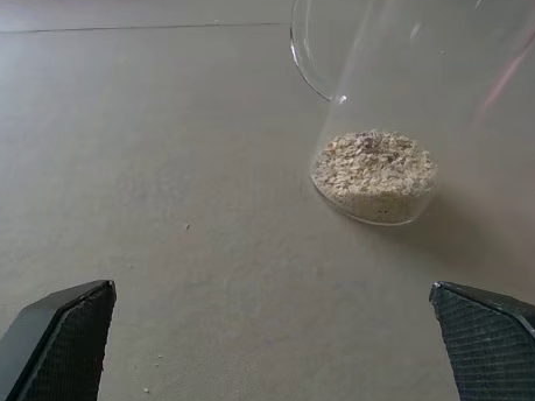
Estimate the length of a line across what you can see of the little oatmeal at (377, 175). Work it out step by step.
Physical span ≈ 5.9 cm
Edge pixels: (314, 160), (433, 190)
Span in pixels = sqrt((433 - 314)^2 + (190 - 160)^2) = 123 px
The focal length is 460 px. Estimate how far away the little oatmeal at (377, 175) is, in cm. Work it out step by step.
Depth = focal length * physical span / span in pixels = 460 * 5.9 / 123 = 22.1 cm
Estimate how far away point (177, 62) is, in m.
0.272
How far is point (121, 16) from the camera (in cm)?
29.7
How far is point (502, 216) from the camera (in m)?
0.227
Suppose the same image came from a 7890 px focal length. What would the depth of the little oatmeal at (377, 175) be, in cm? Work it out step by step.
Depth = focal length * physical span / span in pixels = 7890 * 5.9 / 123 = 378.5 cm
